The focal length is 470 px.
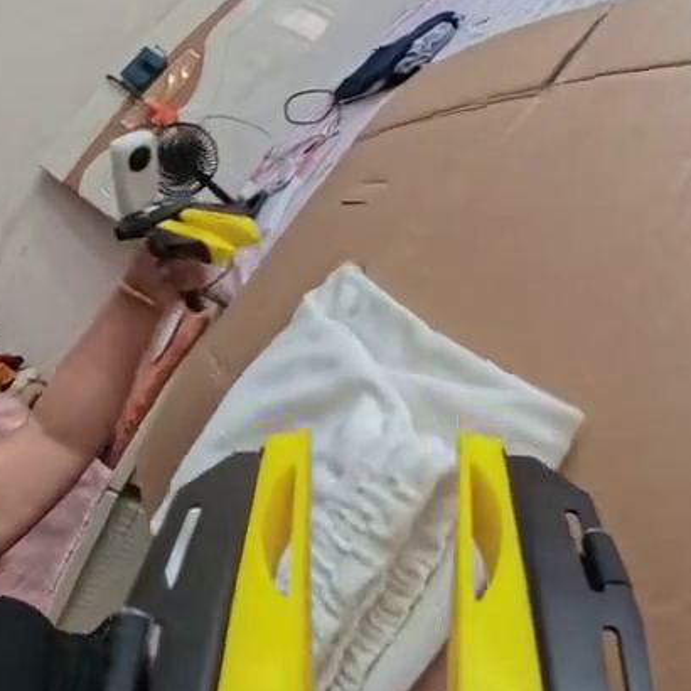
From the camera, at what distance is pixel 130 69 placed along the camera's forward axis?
1.806 metres

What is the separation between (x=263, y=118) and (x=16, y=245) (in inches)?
47.99

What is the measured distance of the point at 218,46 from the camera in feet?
6.315

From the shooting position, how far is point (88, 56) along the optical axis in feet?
5.889

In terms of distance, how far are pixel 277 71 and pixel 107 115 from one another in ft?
2.476

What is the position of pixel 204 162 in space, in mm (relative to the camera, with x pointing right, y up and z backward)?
(-497, 657, -1629)

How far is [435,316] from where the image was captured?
55.8 centimetres

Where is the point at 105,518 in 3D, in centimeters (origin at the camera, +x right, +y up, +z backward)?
(-88.3, -58.3, -153.1)

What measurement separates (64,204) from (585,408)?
7.331ft

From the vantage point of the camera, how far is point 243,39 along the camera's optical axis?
1.949 meters

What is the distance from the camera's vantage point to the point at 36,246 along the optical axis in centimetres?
190.7

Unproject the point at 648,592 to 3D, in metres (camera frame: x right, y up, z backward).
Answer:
(0.181, -0.140, -0.221)

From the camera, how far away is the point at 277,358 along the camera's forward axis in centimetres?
62.7

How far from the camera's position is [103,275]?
203.9 centimetres

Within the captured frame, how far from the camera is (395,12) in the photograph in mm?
2123

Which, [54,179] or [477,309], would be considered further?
[54,179]

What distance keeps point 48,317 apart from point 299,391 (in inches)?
76.89

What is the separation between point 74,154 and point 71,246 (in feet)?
1.333

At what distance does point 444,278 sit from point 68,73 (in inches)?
84.23
